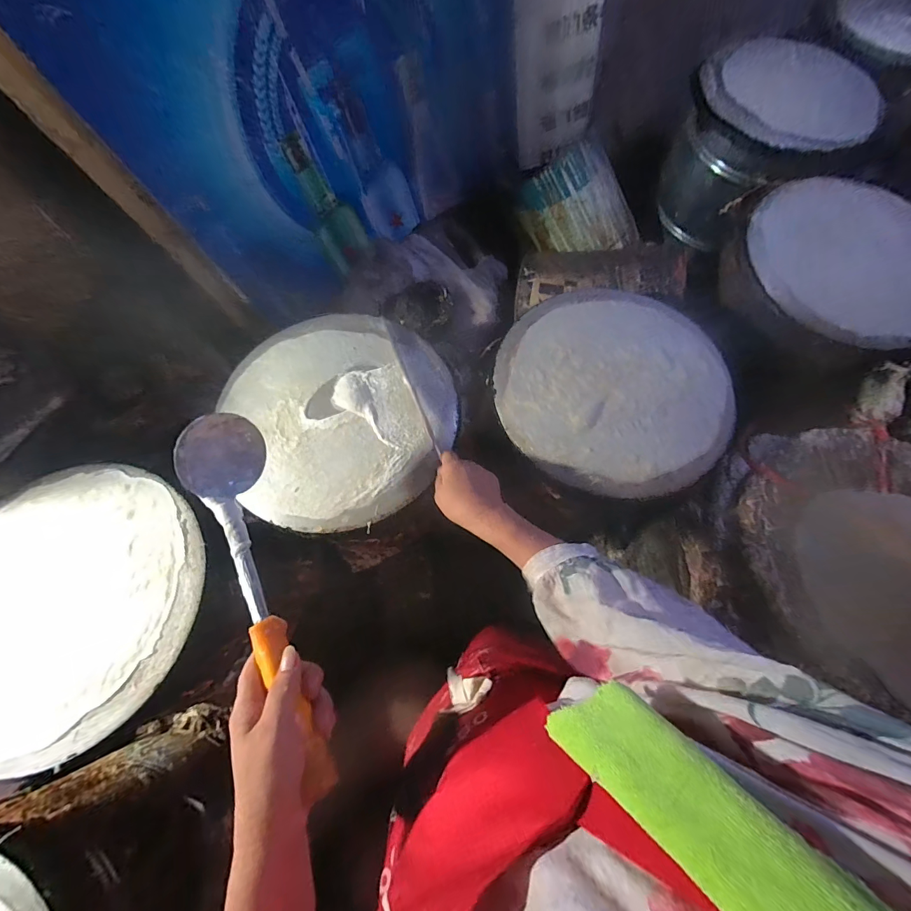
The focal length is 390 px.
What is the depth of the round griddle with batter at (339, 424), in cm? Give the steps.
Opposite edges: (216, 410), (460, 410)
Real span ~ 38.3 cm
Span in the image = 460 - 216 = 244 px
Depth = focal length * real span / span in the image = 390 * 38.3 / 244 = 61.2 cm
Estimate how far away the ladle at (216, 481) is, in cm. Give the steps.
Opposite edges: (208, 413), (306, 800)
Real span ~ 38.7 cm
Span in the image = sqrt((306 - 208)**2 + (800 - 413)**2) = 399 px
Depth = focal length * real span / span in the image = 390 * 38.7 / 399 = 37.8 cm
